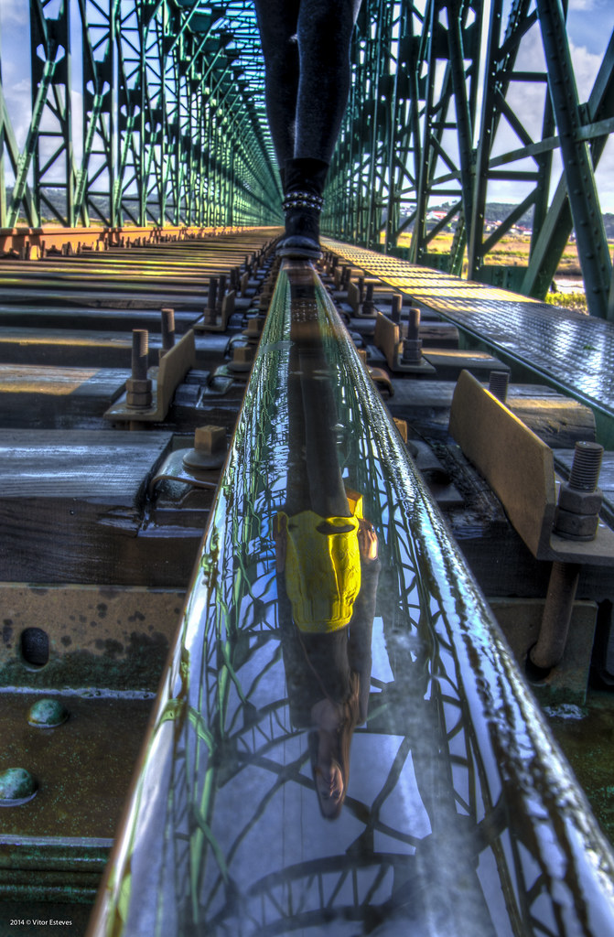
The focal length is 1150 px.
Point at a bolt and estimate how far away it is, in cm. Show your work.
Pixel: (580, 495)
Opposite edges: (573, 539), (589, 442)
Size in pixels = sqrt((589 - 573)^2 + (539 - 442)^2) = 98 px
Physical size ≈ 9.0 cm
Distance = focal length * physical size / size in pixels = 1150 * 9.0 / 98 = 105.6 cm
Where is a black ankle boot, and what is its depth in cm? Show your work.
Pixel: (303, 207)
Opposite edges: (299, 257), (307, 157)
Size in pixels = sqrt((307 - 299)^2 + (257 - 157)^2) = 100 px
Physical size ≈ 21.0 cm
Distance = focal length * physical size / size in pixels = 1150 * 21.0 / 100 = 241.5 cm
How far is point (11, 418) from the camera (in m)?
1.49
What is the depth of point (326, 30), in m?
2.07
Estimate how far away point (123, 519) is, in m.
1.13
